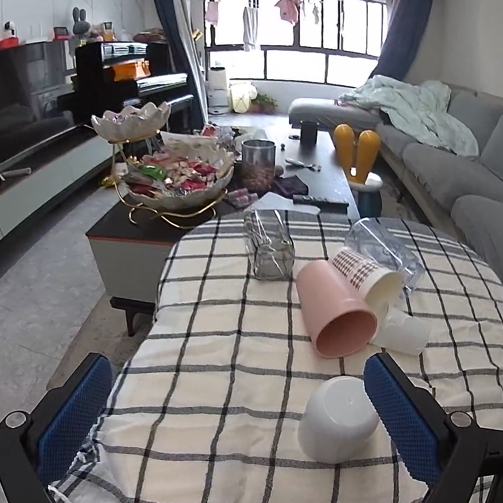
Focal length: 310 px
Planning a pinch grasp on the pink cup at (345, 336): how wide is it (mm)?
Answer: Approximately 67 millimetres.
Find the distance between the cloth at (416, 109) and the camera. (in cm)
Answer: Around 182.7 centimetres.
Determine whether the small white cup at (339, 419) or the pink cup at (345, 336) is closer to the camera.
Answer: It looks like the small white cup is nearer.
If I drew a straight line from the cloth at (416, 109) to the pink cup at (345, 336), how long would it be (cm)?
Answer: The distance is about 234.8 centimetres.
